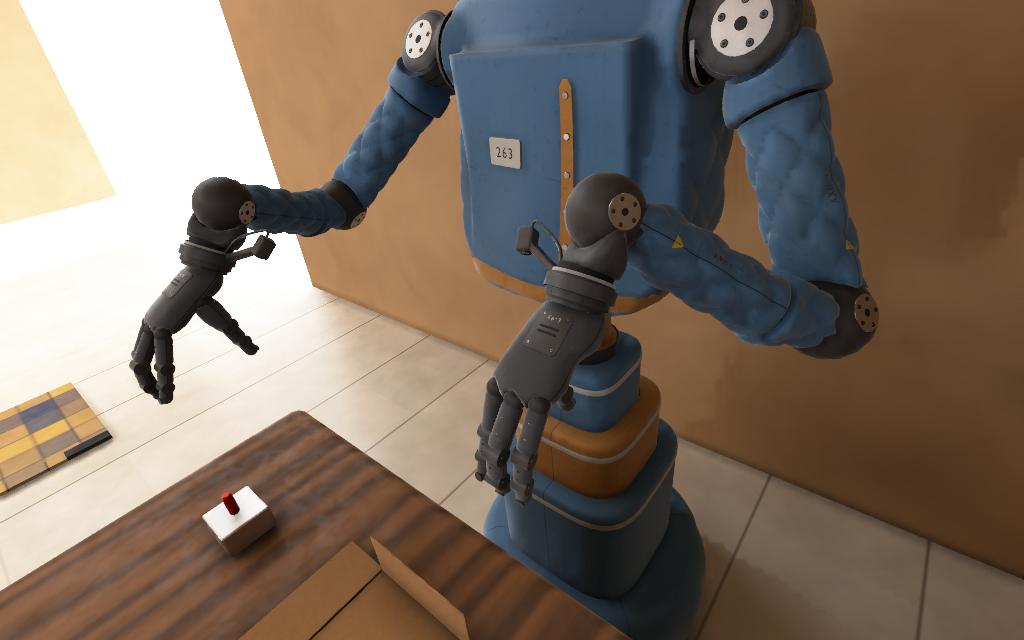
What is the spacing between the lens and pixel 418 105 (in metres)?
0.826

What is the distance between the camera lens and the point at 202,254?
24.38 inches

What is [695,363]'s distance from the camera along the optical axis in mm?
1559

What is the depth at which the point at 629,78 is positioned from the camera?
0.570 meters

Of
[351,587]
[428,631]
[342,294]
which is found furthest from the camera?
[342,294]

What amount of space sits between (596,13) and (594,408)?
0.630 m

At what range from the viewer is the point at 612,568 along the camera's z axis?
1.024 meters

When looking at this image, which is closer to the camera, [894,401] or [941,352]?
[941,352]

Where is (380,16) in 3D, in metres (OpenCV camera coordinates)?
(-0.466, -1.075, 1.746)

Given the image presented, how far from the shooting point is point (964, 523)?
49.56 inches

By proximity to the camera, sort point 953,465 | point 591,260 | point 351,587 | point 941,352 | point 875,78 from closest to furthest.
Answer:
1. point 591,260
2. point 351,587
3. point 875,78
4. point 941,352
5. point 953,465

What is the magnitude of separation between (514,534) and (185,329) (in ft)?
8.132

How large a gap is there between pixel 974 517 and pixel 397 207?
2.162 meters

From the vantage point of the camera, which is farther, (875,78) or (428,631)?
(875,78)

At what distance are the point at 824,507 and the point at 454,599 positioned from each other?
1.370 metres

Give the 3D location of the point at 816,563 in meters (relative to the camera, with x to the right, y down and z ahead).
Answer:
(0.809, 0.647, 1.311)

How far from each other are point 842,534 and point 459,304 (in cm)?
158.0

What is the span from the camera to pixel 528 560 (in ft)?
3.861

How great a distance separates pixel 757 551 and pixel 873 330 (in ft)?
3.589

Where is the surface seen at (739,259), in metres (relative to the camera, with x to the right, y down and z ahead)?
(0.209, -0.056, 0.452)

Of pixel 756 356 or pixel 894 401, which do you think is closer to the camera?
pixel 894 401

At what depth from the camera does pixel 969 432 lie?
116.0 cm

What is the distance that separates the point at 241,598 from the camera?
553 millimetres
